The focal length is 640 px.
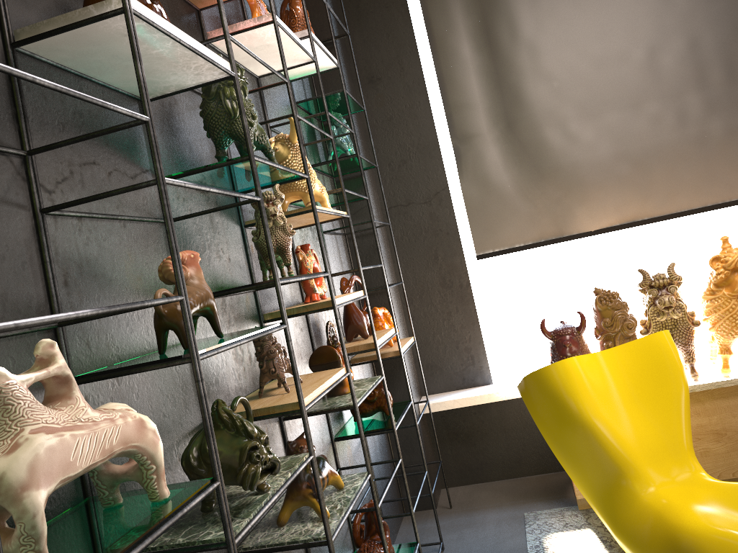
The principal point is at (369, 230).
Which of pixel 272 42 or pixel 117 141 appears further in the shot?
pixel 272 42

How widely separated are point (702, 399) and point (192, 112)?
262cm

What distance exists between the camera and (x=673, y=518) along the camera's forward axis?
2.04 metres

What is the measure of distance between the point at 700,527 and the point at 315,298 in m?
1.41

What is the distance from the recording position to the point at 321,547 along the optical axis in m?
2.27

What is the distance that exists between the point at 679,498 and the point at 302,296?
157cm

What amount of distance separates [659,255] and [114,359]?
3428 millimetres

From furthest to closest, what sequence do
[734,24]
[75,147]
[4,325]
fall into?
[734,24], [75,147], [4,325]

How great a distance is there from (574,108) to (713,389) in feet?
5.55

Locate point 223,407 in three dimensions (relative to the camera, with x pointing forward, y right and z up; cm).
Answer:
(131, -30, -36)

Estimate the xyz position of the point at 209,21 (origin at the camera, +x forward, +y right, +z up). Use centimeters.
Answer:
(234, -59, 77)

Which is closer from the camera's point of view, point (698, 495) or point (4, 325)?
point (4, 325)

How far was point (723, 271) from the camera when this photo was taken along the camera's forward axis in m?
2.93

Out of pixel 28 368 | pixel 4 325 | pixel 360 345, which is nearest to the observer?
pixel 4 325

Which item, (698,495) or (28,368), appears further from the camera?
(698,495)

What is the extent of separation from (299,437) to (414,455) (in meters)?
1.96

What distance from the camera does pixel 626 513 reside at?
7.40ft

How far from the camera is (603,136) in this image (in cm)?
369

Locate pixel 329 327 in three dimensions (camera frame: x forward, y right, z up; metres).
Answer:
(2.43, -0.15, -0.37)

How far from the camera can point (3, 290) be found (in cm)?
111

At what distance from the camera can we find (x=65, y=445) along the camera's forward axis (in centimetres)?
88

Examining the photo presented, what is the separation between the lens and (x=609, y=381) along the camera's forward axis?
2.44 metres

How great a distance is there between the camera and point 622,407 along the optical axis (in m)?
2.41
